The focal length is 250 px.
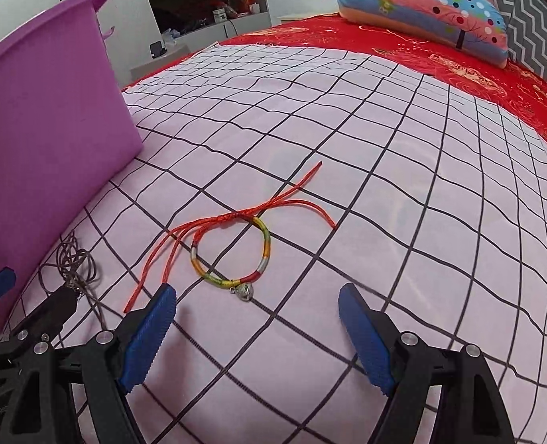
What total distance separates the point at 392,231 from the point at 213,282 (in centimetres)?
11.1

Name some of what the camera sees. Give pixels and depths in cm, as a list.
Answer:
- pale checked sheet (396, 196): 15.4 cm
- red patterned cover (435, 60): 38.3 cm
- small silver bell (244, 291): 12.8 cm

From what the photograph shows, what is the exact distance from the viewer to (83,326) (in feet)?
0.388

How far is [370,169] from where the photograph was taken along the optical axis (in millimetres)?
170

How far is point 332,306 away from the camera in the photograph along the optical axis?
4.65 inches

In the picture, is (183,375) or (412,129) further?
(412,129)

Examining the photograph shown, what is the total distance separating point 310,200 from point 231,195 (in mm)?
54

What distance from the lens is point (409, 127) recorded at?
203 mm

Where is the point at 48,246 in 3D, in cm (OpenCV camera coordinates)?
(-21.7, 2.2, 16.1)

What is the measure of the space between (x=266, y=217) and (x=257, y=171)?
0.141ft

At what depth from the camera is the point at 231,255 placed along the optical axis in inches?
5.57

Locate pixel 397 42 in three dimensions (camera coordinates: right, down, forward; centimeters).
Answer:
(35.6, -50.3, 48.0)

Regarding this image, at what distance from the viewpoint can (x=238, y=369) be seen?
0.104 metres

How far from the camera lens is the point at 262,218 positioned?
154 millimetres

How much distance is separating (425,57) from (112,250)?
2.184 feet

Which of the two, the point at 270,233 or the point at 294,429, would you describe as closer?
the point at 294,429

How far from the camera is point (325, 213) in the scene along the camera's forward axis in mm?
150

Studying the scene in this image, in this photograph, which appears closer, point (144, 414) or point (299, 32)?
point (144, 414)
